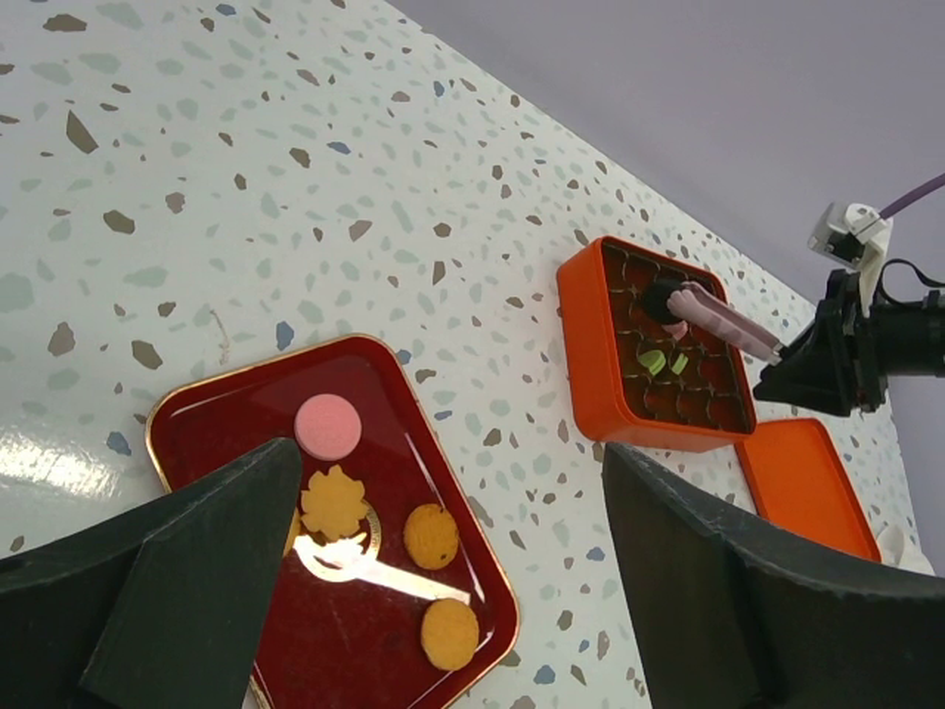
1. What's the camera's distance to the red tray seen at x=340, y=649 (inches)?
13.3
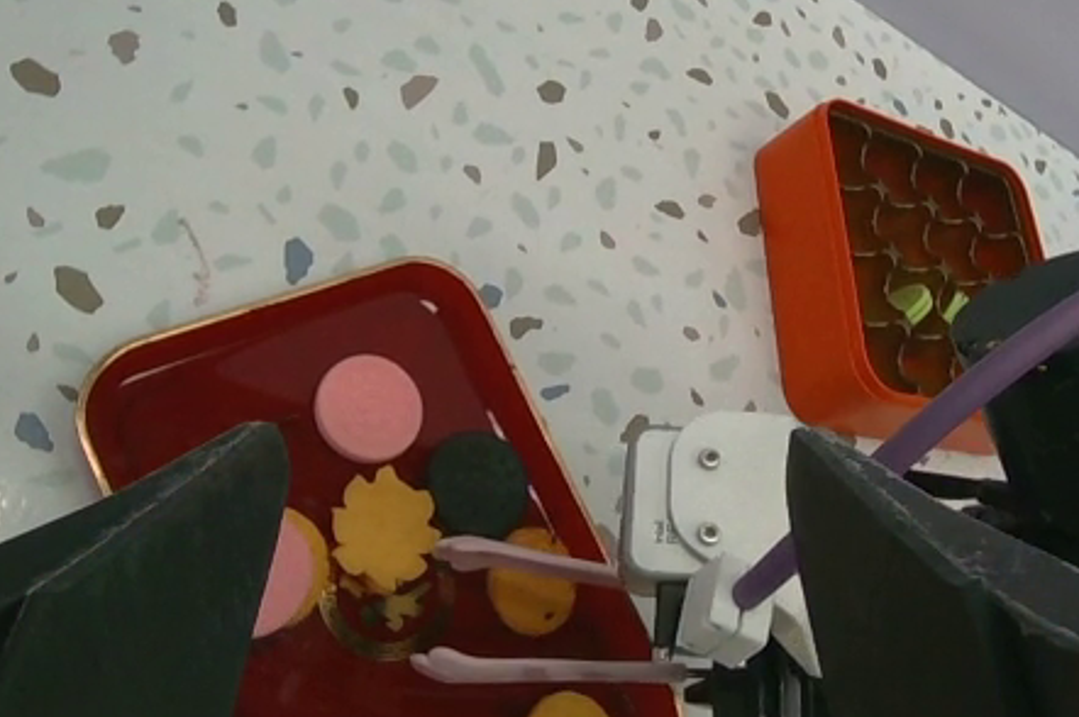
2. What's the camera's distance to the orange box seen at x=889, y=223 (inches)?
22.0
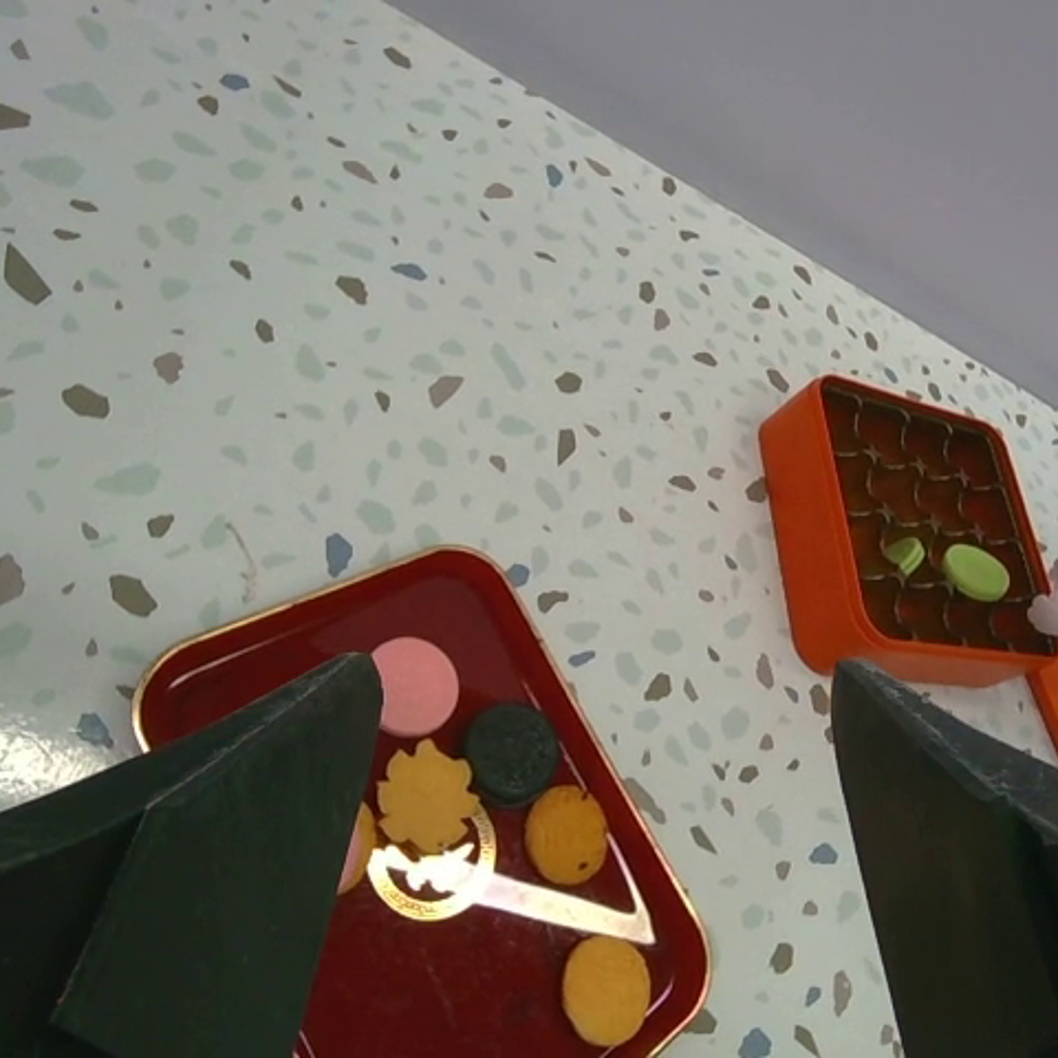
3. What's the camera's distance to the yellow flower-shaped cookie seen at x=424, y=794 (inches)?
14.0
